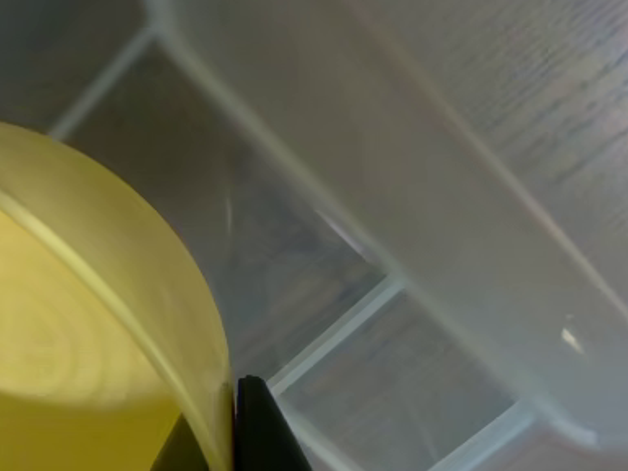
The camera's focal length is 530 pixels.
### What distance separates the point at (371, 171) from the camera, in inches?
Approximately 6.4 in.

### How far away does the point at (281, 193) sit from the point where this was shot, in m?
Maybe 0.160 m.

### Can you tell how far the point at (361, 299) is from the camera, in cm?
Somewhere near 17.4 cm.

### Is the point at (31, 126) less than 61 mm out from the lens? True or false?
false

